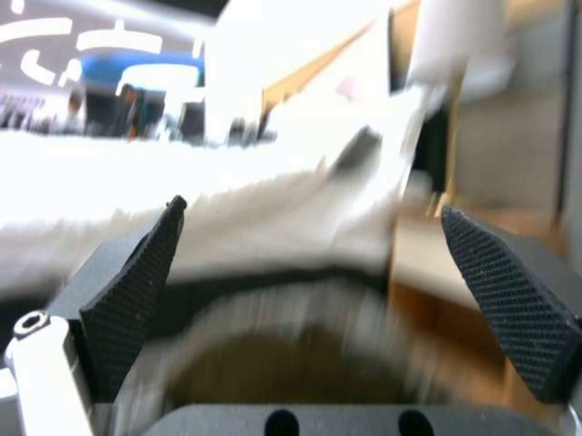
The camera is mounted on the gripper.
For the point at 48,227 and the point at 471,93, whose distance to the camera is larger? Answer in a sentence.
The point at 471,93 is deeper.
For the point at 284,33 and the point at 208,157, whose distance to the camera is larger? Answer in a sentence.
The point at 284,33 is deeper.
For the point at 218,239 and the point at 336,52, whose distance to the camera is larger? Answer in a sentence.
The point at 336,52 is deeper.
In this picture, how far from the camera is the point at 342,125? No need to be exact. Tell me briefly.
Roughly 37 inches from the viewpoint.
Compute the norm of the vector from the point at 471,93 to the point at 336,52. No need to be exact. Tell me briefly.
approx 30 inches
